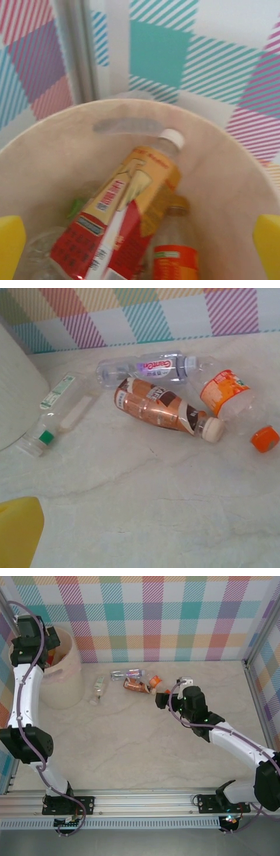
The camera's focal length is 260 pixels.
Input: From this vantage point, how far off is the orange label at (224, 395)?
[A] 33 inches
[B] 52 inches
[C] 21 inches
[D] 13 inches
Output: [D] 13 inches
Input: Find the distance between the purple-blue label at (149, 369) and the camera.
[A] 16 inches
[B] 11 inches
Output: [A] 16 inches
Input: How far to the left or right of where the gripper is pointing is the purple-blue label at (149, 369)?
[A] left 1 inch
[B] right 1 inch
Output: [A] left 1 inch
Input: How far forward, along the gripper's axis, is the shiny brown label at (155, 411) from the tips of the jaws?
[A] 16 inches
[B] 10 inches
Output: [B] 10 inches
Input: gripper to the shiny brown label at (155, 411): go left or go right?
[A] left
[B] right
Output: [A] left
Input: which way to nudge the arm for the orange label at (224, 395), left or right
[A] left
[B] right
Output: [B] right
